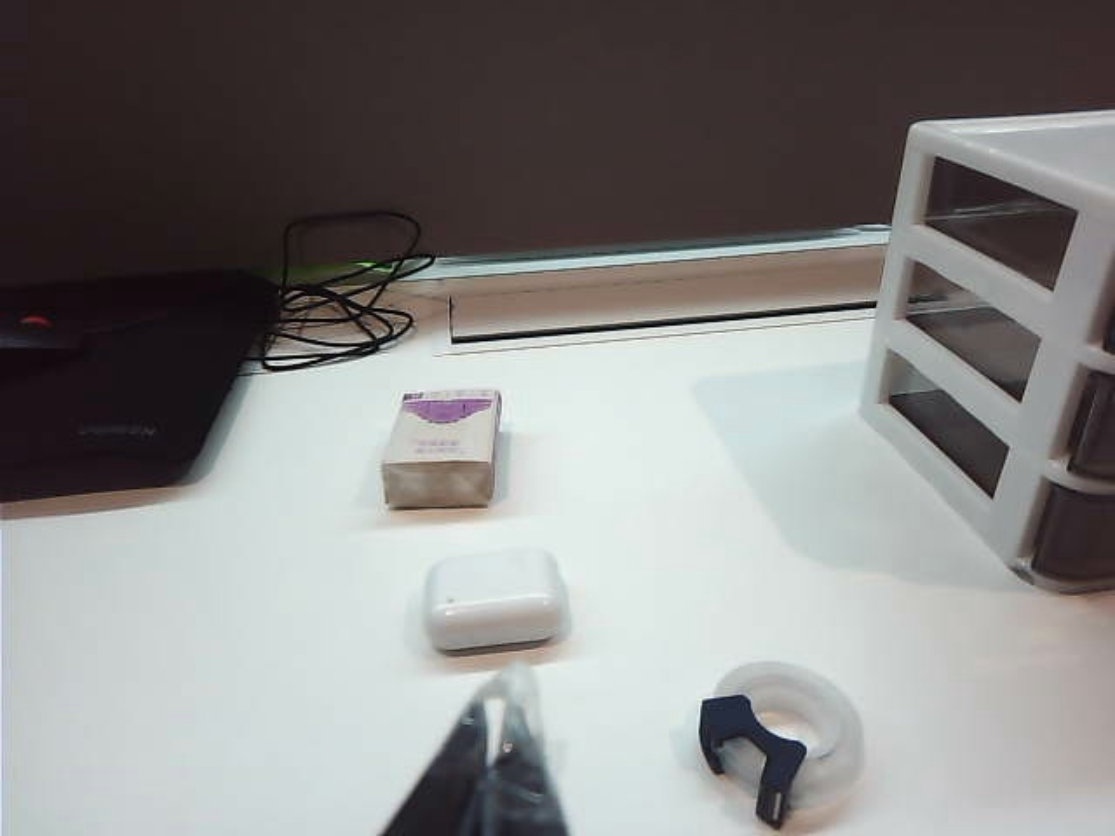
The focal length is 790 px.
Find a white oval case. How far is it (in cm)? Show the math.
Position in the image: (495, 598)
Endpoints: (424, 609), (566, 593)
Apparent size = √((566 - 424)² + (609 - 593)²) = 143 px
True size ≈ 5.5 cm
Distance from the camera = focal length × true size / apparent size = 790 × 5.5 / 143 = 30.4 cm
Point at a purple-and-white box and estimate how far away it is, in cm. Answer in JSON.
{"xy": [443, 446], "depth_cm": 38.6}
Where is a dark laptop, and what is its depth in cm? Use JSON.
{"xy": [105, 375], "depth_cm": 47.2}
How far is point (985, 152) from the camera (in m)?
0.33
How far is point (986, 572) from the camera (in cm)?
34.1
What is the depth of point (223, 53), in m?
0.55
